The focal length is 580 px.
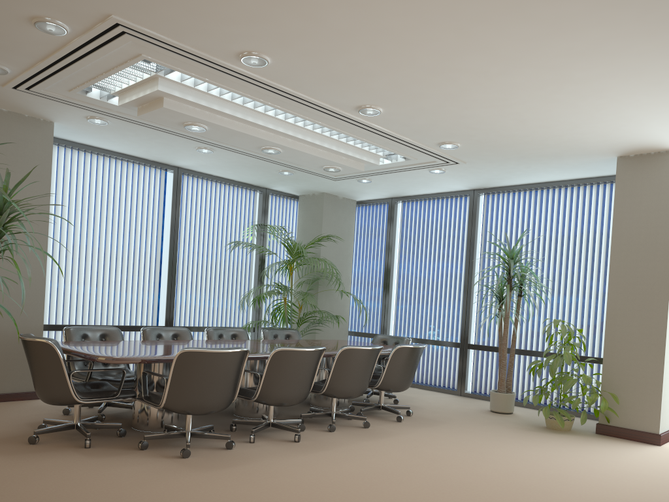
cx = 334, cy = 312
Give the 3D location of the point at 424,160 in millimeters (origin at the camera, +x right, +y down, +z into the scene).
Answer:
(1084, -1832, 6954)

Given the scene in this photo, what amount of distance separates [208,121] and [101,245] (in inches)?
120

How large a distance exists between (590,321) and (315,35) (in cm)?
530

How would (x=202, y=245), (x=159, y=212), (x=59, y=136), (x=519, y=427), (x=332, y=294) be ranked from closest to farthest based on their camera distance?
(x=519, y=427), (x=59, y=136), (x=159, y=212), (x=202, y=245), (x=332, y=294)

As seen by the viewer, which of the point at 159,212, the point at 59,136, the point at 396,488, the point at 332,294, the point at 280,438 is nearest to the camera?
the point at 396,488

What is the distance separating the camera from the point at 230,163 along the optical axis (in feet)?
25.3

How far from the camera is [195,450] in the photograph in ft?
15.3

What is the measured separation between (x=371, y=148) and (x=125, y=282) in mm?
3765

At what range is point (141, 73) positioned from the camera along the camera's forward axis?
15.9ft

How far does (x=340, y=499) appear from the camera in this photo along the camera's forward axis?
147 inches

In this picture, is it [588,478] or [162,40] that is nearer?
[162,40]

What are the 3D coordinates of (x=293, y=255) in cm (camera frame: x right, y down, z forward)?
(-63, -86, 882)

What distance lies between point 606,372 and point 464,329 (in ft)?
8.06

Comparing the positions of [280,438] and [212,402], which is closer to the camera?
[212,402]

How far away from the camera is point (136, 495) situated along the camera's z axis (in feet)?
11.7

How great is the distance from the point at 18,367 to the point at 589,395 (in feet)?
22.2

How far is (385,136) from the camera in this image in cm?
606

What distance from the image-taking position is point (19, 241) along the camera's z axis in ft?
20.1

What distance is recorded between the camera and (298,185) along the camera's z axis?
8933 mm

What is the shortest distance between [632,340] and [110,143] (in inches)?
254

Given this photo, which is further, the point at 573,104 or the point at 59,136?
the point at 59,136

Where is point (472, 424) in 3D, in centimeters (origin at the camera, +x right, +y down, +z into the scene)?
(153, 125, 643)

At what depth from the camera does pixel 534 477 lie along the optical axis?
4.49m
